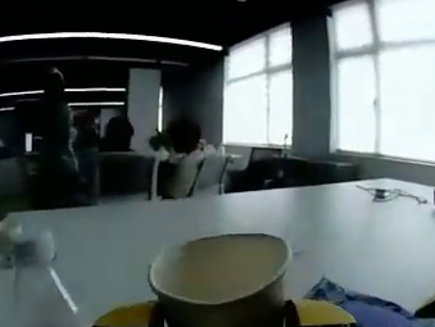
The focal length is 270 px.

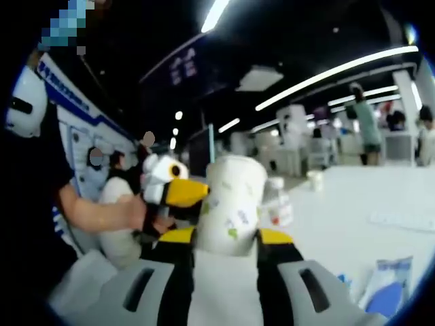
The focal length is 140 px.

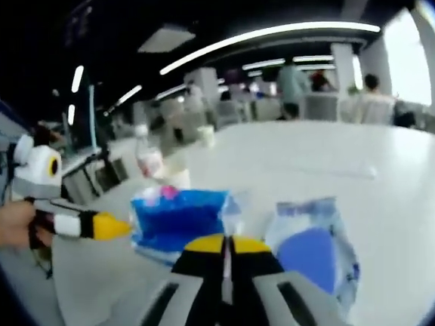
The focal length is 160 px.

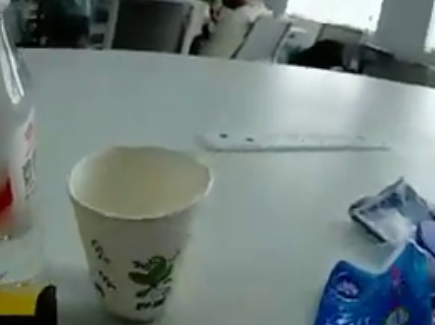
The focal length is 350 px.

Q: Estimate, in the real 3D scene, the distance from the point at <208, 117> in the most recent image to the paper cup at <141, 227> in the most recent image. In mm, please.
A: 375
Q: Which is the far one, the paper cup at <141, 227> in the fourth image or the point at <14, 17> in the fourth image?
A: point at <14, 17> in the fourth image
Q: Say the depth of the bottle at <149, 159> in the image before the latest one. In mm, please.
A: 322
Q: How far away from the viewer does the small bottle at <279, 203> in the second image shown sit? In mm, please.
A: 307
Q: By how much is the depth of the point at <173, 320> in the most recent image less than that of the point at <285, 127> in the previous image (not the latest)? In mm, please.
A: 569
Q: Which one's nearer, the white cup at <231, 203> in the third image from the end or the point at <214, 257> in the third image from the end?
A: white cup at <231, 203> in the third image from the end
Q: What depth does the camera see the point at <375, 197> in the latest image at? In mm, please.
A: 312
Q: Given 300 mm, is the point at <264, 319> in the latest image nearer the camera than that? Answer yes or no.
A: yes
